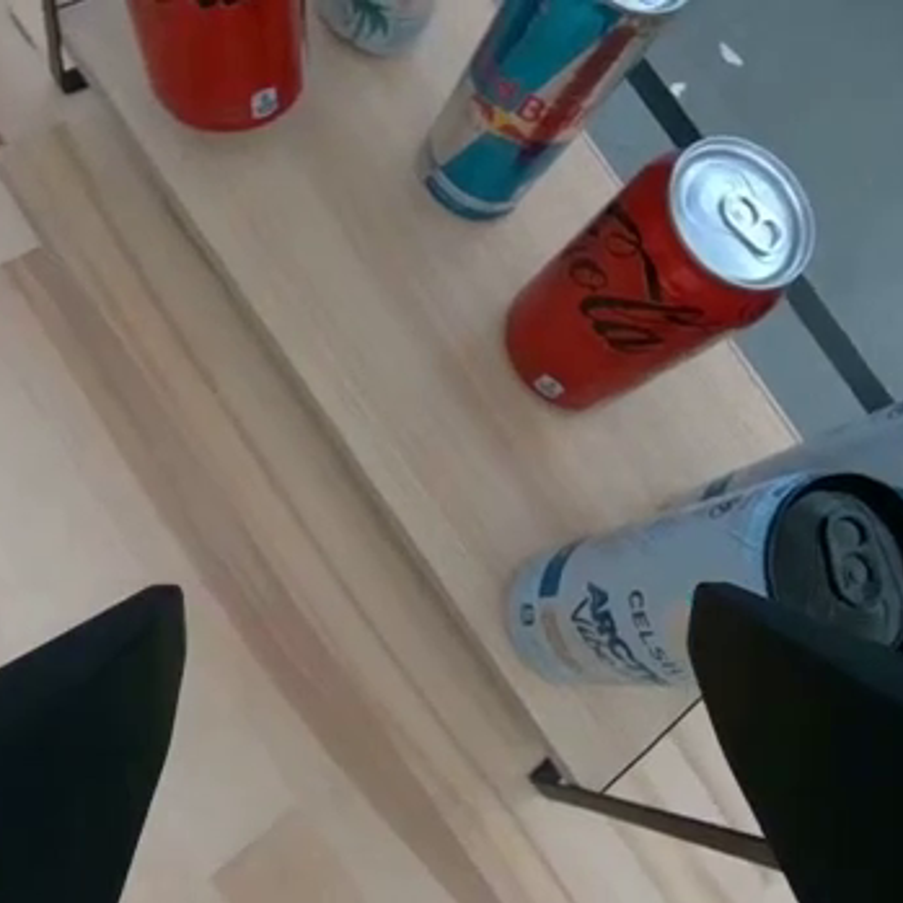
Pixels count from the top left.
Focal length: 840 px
I want the one farther from the camera, the blue can at <562, 47> or the white can at <808, 539>. Return JSON. -> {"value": "blue can"}
Hey, how wide's the red can at <671, 272>, in inches? Return JSON. -> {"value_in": 2.3}
Tell me the distance from the camera to the red can at <671, 272>. In inches, please. Return JSON. -> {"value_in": 10.6}
Tell me the distance between the white can at <808, 539> and the blue can at <562, 47>. In inches, please. Return JSON. -> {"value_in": 7.1}
